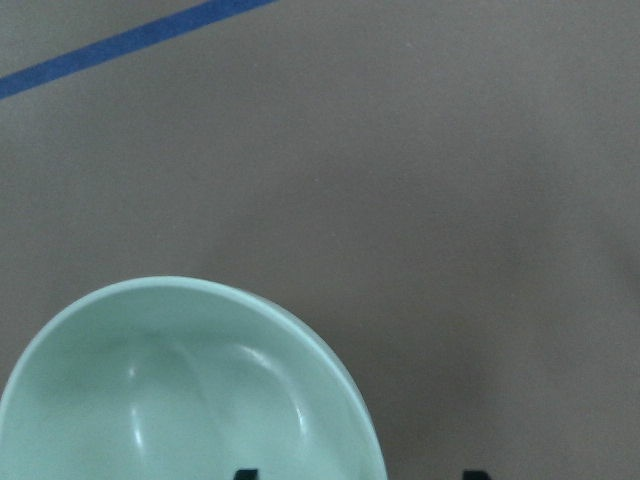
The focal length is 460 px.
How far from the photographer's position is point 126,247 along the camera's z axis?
20.9cm

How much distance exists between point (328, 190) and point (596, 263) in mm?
104

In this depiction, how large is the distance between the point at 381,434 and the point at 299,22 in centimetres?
17.1

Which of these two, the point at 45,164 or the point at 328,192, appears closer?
the point at 328,192

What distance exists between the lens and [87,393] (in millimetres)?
175

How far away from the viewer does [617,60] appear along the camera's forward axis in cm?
16.6

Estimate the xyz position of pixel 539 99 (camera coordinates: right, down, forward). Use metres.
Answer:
(0.081, -0.052, 0.172)

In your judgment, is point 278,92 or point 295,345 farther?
point 278,92

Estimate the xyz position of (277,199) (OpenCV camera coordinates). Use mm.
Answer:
(-18, -16, 194)

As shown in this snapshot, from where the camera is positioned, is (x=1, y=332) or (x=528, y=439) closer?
(x=528, y=439)

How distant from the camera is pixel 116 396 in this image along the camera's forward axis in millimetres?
183

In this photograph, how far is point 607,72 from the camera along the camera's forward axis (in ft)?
0.55

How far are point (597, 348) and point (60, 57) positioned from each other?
259 millimetres

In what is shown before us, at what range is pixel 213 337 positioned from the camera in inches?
7.11

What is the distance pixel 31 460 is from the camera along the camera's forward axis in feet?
0.53

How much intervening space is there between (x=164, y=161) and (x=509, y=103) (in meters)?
0.14

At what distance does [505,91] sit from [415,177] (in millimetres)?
46

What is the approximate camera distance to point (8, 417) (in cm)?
15.4

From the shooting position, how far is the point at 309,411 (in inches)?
7.08

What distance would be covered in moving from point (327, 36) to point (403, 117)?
4.6 centimetres

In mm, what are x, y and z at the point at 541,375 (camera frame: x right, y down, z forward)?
(83, 51, 173)
